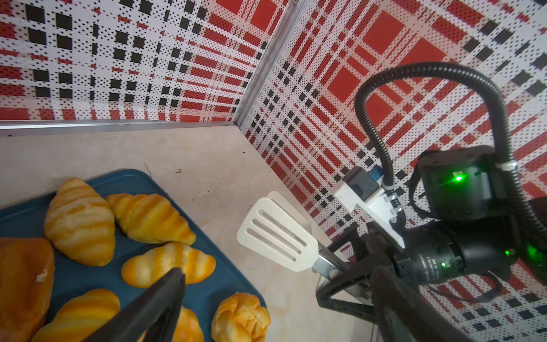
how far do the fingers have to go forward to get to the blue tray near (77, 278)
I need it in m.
0.106 m from the fingertips.
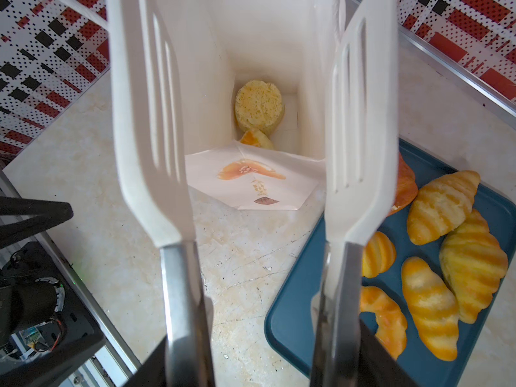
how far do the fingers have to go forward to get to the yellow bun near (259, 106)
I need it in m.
0.285 m from the fingertips.
